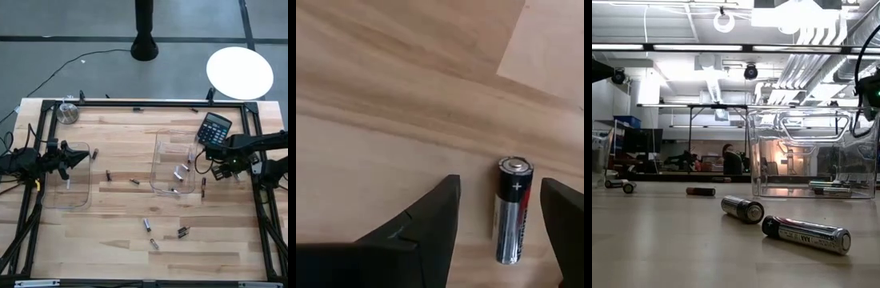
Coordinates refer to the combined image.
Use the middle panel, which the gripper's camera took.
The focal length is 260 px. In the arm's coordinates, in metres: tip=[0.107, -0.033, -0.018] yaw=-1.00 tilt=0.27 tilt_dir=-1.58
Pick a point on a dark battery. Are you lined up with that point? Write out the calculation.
Dark battery: at (512, 209)
Where the gripper would land: (500, 189)
Gap right in the image ~ 0.004 m
Gap up in the image ~ -0.007 m
Image right, in the arm's axes = (cos(yaw), sin(yaw)) = (cos(-1.00), sin(-1.00)) = (0.540, -0.841)
Image up, in the arm's axes = (-sin(yaw), cos(yaw)) = (0.841, 0.540)
Move = gap right * image right + gap up * image up = 0.004 * (0.540, -0.841) + (-0.007) * (0.841, 0.540) = (-0.004, -0.007) m
Goal = tip + move = (0.107, -0.033) + (-0.004, -0.007) = (0.103, -0.040) m
Distance to move = sqrt((-0.004)**2 + (-0.007)**2) = 0.008 m
Lined up (within 0.02 m)? 0.008 < 0.02, so yes
